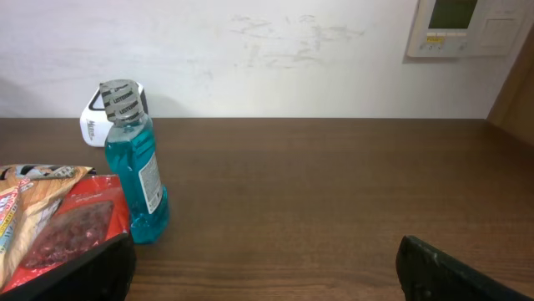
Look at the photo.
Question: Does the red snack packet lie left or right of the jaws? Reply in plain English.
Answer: From the hand's current position, the red snack packet is to the left.

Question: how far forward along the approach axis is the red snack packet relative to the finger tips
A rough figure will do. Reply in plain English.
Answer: Along where the gripper points, the separation between its tips and the red snack packet is 16 centimetres.

